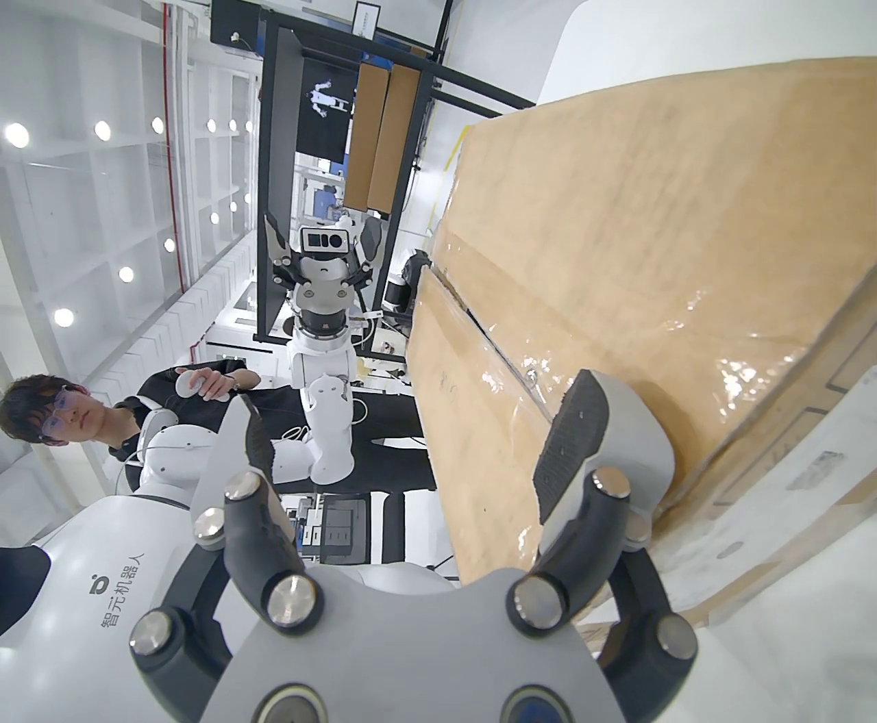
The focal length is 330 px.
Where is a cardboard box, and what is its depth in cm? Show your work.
Position in the image: (373, 79)
Edges: (355, 208), (375, 66)
Apparent size = √((375 - 355)² + (208 - 66)²) = 143 px
True size ≈ 31.9 cm
Depth = focal length × true size / apparent size = 330 × 31.9 / 143 = 73.6 cm
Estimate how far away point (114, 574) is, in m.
0.331
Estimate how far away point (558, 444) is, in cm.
9.2
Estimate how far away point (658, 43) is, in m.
0.286
